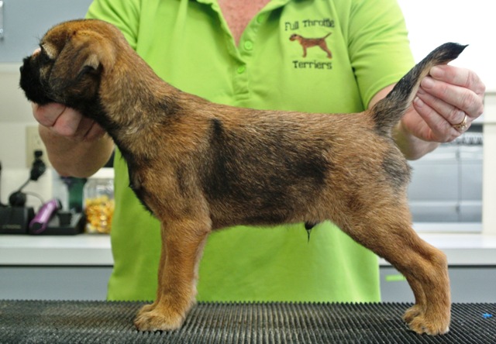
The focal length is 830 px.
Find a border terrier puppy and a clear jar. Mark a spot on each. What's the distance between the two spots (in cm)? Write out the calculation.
Border terrier puppy: at (243, 166), depth ≈ 93.8 cm
Clear jar: at (99, 201), depth ≈ 188.6 cm
Difference in the image plane ≈ 34.2 cm
Depth difference = 188.6 - 93.8 = 94.8 cm
Straight-line distance = √(difference in the image plane² + depth difference²) = √(34.2² + 94.8²) = 100.8 cm
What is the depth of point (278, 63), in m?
1.174
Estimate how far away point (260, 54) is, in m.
1.186
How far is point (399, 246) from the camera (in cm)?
90.6
